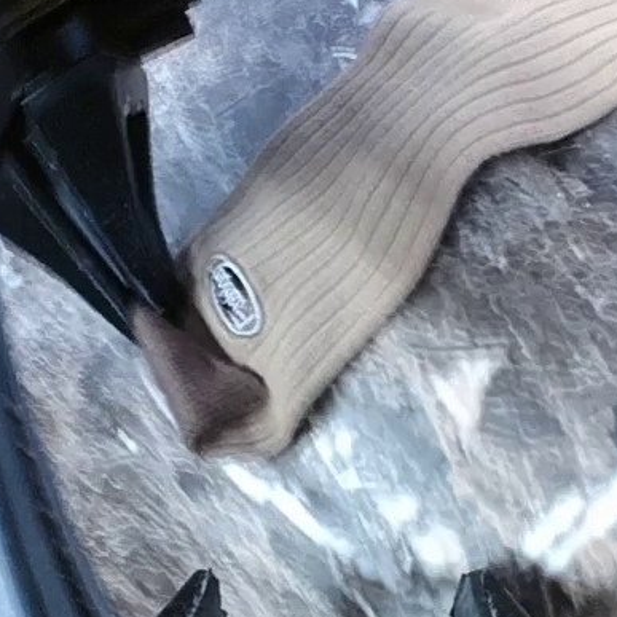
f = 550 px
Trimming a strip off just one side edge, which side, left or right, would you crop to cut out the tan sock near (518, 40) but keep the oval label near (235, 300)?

right

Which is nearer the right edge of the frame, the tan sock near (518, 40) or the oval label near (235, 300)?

the tan sock

